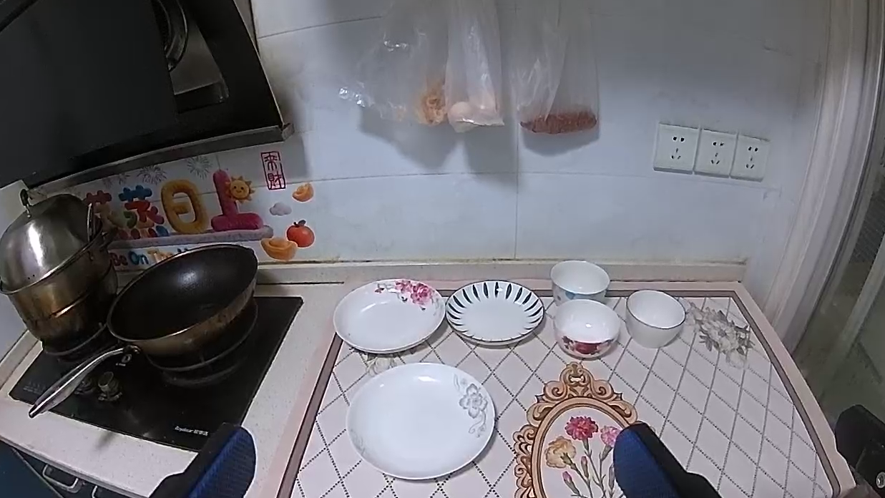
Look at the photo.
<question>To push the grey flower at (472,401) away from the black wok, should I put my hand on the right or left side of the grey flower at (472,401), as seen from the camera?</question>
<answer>left</answer>
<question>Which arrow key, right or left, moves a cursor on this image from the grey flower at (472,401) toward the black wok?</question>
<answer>left</answer>
